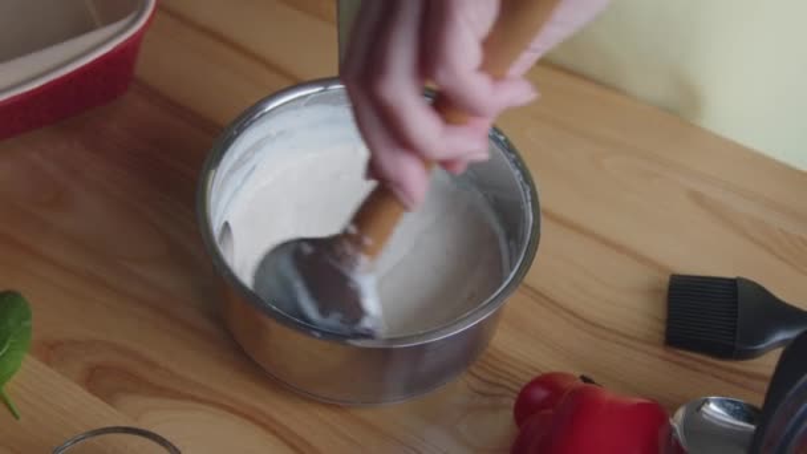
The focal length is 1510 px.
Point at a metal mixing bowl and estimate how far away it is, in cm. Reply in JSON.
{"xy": [363, 355], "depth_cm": 70.2}
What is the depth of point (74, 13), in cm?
87.9
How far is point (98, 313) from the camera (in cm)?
77.0
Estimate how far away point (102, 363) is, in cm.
75.5
